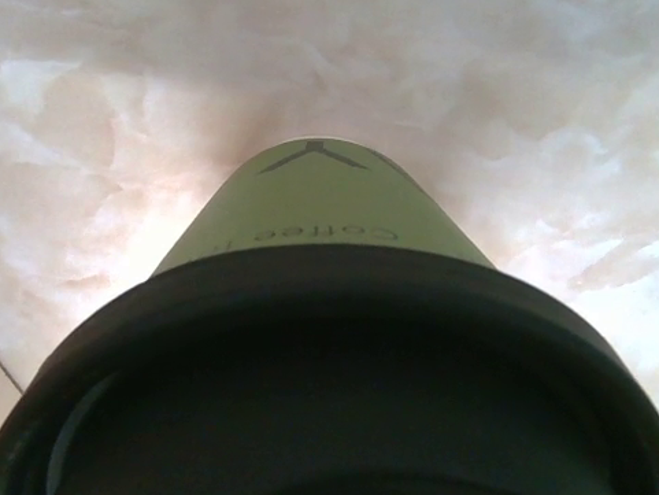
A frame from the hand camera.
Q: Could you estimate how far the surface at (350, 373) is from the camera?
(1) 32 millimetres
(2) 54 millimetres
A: (2) 54 millimetres
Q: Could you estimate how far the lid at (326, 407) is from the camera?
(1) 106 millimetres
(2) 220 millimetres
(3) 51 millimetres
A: (3) 51 millimetres
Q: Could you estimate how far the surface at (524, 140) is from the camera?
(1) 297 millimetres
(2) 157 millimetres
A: (2) 157 millimetres
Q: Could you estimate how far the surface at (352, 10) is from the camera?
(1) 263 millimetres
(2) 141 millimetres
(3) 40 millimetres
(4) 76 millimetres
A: (2) 141 millimetres
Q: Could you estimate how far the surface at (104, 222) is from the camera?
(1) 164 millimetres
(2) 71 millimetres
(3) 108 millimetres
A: (1) 164 millimetres
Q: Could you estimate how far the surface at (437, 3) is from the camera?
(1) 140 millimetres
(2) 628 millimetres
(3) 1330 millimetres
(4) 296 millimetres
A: (1) 140 millimetres
